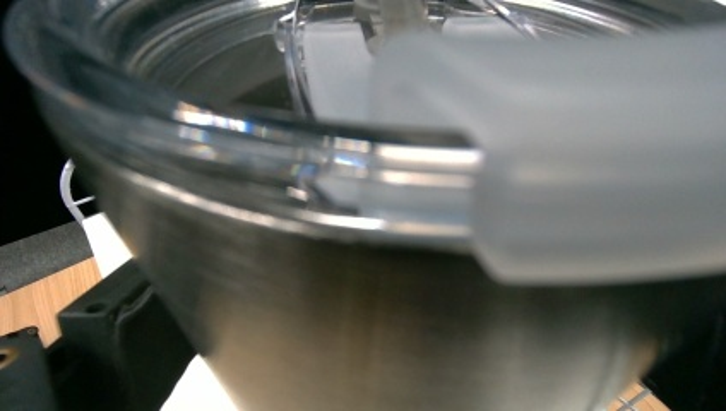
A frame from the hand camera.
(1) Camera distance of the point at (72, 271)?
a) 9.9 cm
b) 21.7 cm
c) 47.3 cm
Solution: c) 47.3 cm
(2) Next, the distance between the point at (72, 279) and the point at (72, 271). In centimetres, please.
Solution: 1.4 cm
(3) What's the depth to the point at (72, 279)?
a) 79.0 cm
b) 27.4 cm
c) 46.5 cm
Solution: c) 46.5 cm
